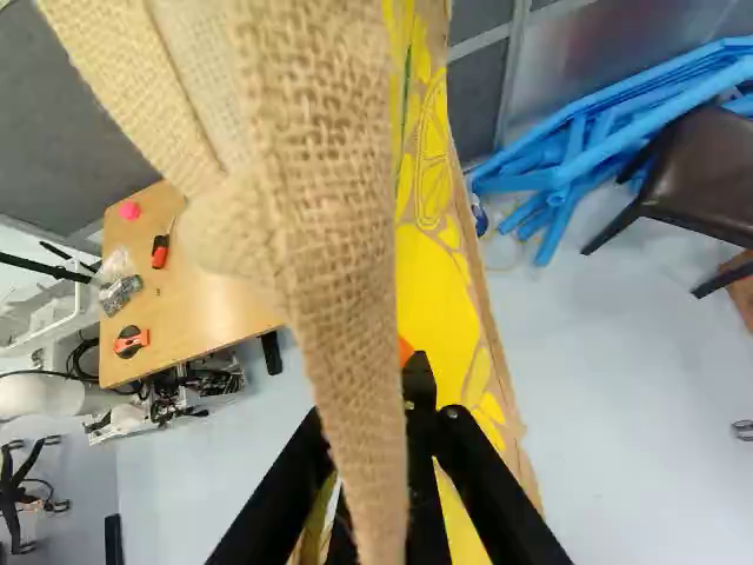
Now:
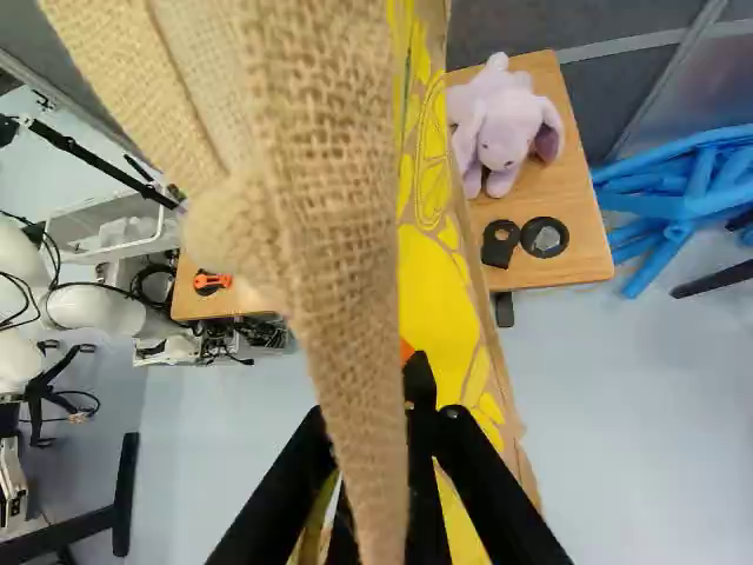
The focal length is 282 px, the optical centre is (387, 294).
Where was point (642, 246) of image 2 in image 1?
[546, 216]
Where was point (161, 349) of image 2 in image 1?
[107, 421]
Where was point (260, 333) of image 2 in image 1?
[215, 382]
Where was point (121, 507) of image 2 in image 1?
out of view
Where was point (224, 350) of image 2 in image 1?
[173, 407]
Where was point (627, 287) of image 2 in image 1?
[538, 256]
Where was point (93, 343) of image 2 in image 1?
[56, 433]
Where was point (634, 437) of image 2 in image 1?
[581, 389]
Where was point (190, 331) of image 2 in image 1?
[136, 397]
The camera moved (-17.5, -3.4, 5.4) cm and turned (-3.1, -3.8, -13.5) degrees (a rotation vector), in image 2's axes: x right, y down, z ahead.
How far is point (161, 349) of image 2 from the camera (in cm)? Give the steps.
Same point in image 1: (107, 421)
Lens distortion: too large to triangulate
Depth ≈ 95.6 cm
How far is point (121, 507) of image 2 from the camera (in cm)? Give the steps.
Same point in image 1: out of view, so can't triangulate
Depth ≈ 139.8 cm
